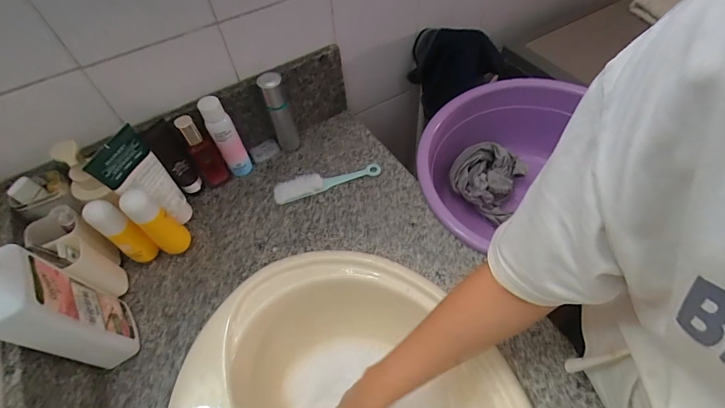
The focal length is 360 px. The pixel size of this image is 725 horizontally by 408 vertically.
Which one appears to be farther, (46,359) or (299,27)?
(299,27)

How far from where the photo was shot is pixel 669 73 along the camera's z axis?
19.5 cm

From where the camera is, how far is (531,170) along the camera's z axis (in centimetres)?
76.5

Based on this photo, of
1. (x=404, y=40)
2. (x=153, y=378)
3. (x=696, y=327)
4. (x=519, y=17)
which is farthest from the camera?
(x=519, y=17)

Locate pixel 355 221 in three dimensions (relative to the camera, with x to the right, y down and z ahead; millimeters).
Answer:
(-13, 31, 647)

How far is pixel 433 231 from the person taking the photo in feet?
2.047

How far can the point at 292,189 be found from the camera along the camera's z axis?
68.4 centimetres

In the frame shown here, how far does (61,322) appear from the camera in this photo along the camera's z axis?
1.367ft

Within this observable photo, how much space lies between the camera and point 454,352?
39.9 centimetres

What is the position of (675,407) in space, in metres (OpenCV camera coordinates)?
(0.264, 0.171, 0.302)

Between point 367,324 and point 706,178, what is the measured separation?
0.494m

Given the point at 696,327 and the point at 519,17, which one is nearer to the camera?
the point at 696,327

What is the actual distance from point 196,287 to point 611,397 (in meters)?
0.611

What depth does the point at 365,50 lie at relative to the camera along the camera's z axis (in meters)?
0.832

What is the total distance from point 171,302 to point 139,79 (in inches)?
14.99

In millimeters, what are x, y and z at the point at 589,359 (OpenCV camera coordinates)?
(265, 182, 418)

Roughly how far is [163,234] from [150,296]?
0.108 meters

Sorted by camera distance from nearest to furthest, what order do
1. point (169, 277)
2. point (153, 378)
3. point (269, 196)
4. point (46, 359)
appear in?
point (46, 359) → point (153, 378) → point (169, 277) → point (269, 196)

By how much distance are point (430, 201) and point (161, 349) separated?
0.502 meters

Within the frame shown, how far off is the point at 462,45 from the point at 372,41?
0.200m

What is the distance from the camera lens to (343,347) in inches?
24.01

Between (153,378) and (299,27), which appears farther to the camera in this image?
(299,27)

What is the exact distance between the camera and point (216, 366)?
507 mm
